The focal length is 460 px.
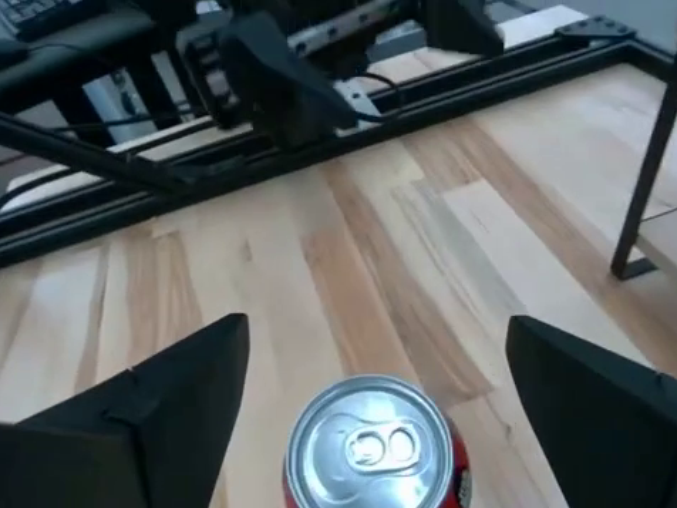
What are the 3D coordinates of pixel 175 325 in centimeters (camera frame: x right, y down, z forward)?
(-13.0, 5.7, 36.7)

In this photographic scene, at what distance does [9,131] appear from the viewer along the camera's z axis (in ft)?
1.269

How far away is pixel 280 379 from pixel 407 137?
28.7cm

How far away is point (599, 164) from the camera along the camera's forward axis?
1.317 ft

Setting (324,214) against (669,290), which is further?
(324,214)

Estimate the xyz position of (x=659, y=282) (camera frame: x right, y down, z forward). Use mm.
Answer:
(217, 19, 311)

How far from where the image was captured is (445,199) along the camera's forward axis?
407 mm

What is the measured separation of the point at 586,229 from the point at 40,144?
1.504 ft

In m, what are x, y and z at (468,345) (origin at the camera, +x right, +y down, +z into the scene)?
(0.086, 0.060, 0.306)

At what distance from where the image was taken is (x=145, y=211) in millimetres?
462

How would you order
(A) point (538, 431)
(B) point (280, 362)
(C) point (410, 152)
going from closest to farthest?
(A) point (538, 431) → (B) point (280, 362) → (C) point (410, 152)

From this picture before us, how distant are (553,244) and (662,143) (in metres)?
0.120

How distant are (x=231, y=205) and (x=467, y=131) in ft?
0.817

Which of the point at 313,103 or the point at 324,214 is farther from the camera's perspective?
the point at 324,214

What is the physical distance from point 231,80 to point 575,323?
25.8 cm

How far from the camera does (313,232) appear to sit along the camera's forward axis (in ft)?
1.344

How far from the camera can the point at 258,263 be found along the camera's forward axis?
397 millimetres

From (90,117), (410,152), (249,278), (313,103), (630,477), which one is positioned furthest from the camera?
(90,117)

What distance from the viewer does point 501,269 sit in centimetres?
34.3

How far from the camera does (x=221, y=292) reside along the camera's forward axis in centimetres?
38.1

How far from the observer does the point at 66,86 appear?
0.764 meters

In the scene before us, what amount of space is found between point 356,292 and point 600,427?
0.928ft

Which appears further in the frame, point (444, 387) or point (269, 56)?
point (444, 387)
